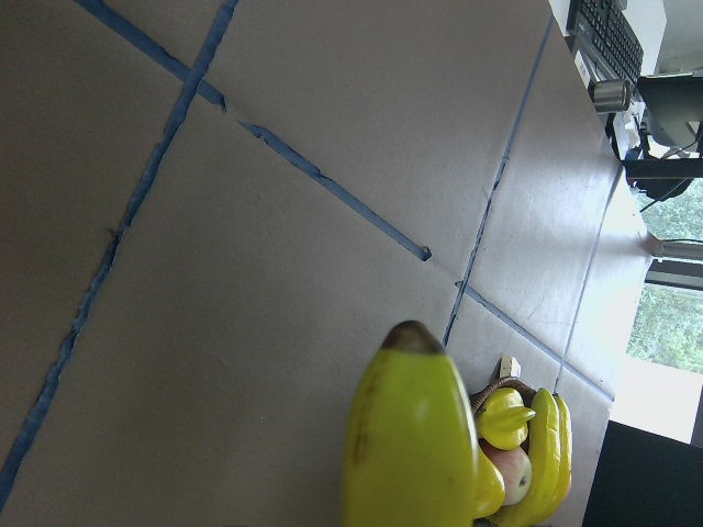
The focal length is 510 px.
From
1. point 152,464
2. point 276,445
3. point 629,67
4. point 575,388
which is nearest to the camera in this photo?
point 152,464

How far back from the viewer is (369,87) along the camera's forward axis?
17.53 inches

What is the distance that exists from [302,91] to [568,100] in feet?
1.74

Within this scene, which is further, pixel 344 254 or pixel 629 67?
pixel 629 67

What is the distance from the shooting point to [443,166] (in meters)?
0.55

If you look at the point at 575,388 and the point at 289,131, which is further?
the point at 575,388

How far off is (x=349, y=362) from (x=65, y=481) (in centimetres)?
24.6

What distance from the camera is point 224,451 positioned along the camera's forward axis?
38.4 centimetres

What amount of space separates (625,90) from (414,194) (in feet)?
2.01

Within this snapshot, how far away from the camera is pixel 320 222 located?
42.4 centimetres

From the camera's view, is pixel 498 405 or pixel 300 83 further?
pixel 498 405

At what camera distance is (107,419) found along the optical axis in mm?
315

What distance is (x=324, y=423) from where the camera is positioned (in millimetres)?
463

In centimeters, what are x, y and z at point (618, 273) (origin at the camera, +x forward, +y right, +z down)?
(107.5, 56.2, 1.6)

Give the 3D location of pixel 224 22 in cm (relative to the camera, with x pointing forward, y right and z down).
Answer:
(33.6, -8.4, -16.1)

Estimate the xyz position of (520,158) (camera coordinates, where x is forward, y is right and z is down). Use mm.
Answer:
(673, 221, -142)

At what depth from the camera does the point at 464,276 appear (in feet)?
1.99

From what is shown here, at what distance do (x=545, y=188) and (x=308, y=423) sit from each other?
1.654 ft

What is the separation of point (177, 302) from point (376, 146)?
0.23 metres

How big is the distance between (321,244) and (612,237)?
0.80 meters

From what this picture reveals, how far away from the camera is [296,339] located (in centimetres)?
42.3

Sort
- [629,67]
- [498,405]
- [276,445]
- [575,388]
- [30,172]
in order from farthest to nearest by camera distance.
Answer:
1. [629,67]
2. [575,388]
3. [498,405]
4. [276,445]
5. [30,172]

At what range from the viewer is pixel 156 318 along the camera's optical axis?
1.081ft
